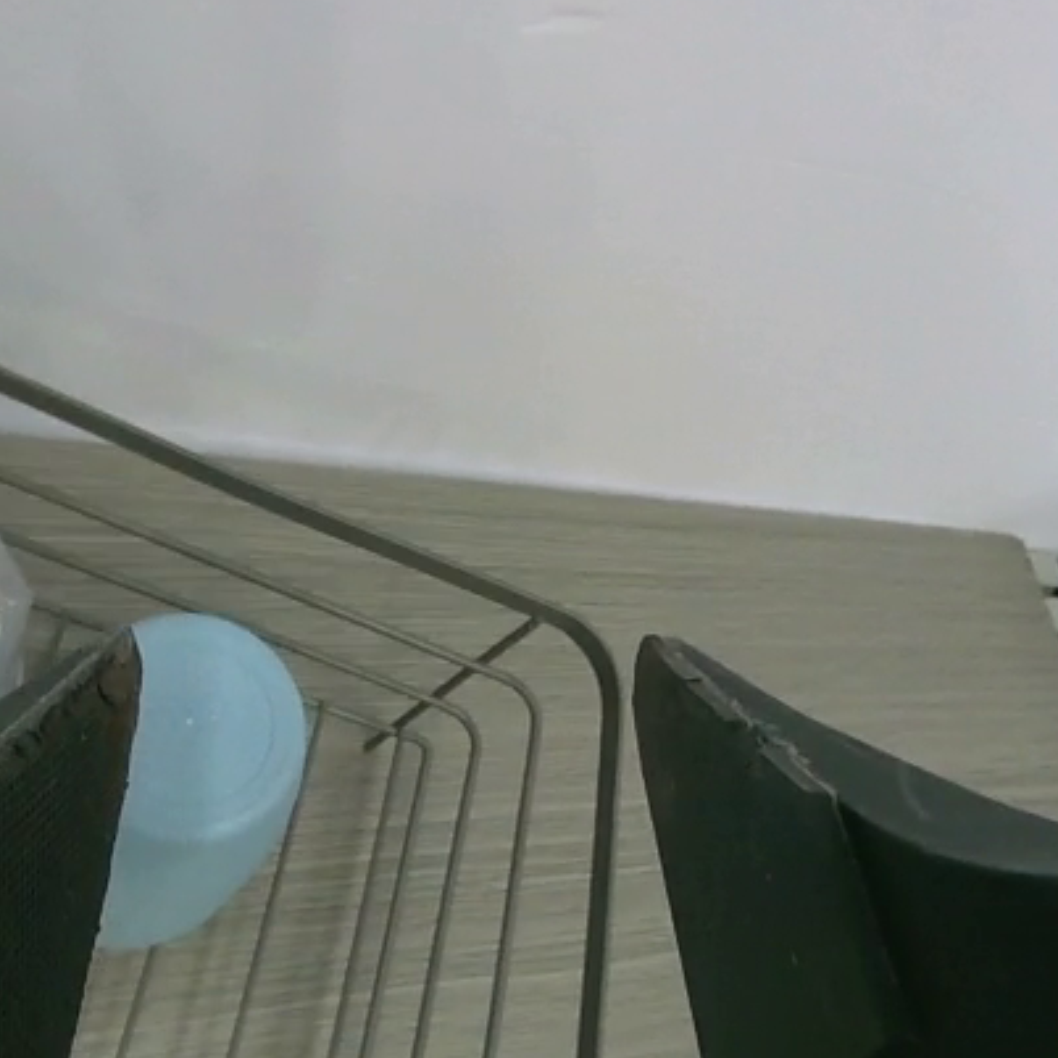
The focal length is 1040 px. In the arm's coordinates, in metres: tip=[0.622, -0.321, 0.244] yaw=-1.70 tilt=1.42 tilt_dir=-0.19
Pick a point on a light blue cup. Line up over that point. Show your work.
Light blue cup: at (222, 722)
Spot straight below the gripper: (236, 812)
Offset right in the picture ≈ -0.005 m
Offset up in the picture ≈ 0.018 m
Picture right, in the arm's axes = (cos(yaw), sin(yaw)) = (cos(-1.70), sin(-1.70)) = (-0.129, -0.992)
Picture up, in the arm's axes = (-sin(yaw), cos(yaw)) = (0.992, -0.129)
Move = offset right × picture right + offset up × picture up = -0.005 × (-0.129, -0.992) + 0.018 × (0.992, -0.129) = (0.019, 0.003) m
Target = tip + move = (0.622, -0.321) + (0.019, 0.003) = (0.641, -0.318) m
Length of the move = √(0.019² + 0.003²) = 0.019 m
Lined up before the move (within 0.02 m)? 0.019 < 0.02, so yes
